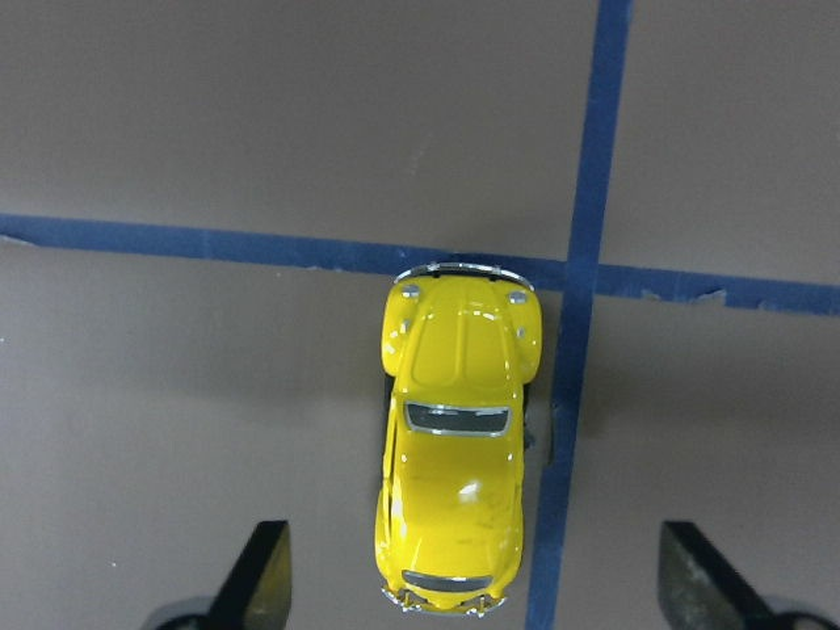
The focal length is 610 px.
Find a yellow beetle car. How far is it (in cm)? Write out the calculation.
Position in the image: (453, 458)
Edges: (386, 433), (525, 443)
Apparent span = √((525 - 386)² + (443 - 433)²) = 139 px
Physical span ≈ 4.0 cm
Depth = focal length × physical span / apparent span = 610 × 4.0 / 139 = 17.6 cm
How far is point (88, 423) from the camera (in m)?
0.208
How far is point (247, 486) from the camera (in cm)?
20.9
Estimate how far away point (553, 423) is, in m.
0.201
